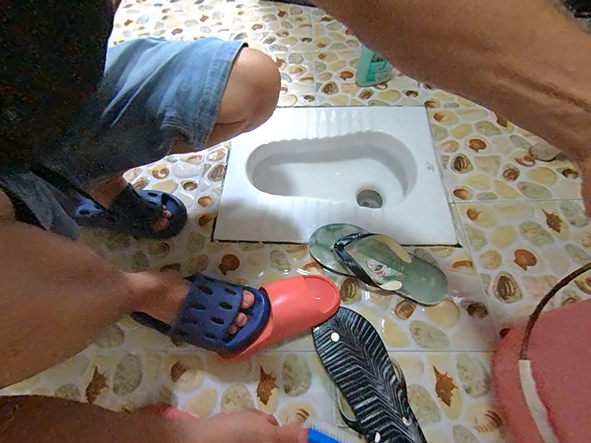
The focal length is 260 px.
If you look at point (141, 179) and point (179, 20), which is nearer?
point (141, 179)

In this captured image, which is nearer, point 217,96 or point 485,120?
point 217,96

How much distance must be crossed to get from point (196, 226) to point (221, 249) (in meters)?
0.086

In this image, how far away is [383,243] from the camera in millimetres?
536

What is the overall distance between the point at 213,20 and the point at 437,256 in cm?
113.7

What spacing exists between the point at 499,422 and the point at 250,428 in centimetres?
39.3

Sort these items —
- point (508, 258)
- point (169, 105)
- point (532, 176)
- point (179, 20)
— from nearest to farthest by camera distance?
point (169, 105)
point (508, 258)
point (532, 176)
point (179, 20)

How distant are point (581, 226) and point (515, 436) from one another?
1.432 feet

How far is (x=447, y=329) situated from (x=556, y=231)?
1.074 ft

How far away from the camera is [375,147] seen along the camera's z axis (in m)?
0.689

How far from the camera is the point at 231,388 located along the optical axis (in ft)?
1.474

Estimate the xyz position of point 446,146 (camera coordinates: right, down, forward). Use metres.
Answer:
(0.385, -0.192, 0.663)

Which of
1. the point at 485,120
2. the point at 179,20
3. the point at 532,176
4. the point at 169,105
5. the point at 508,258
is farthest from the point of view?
the point at 179,20

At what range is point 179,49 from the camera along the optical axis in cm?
40.0

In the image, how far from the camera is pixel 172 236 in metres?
0.575

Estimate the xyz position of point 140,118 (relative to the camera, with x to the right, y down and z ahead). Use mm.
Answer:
(-243, -162, 409)

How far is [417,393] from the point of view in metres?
0.434

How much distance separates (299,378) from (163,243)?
386mm

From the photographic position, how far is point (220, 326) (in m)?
0.441

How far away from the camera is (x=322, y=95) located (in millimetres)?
769

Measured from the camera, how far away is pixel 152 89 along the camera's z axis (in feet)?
1.274

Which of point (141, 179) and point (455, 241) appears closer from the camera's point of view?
point (455, 241)

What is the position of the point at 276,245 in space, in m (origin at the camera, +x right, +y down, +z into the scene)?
(-0.040, 0.052, 0.563)
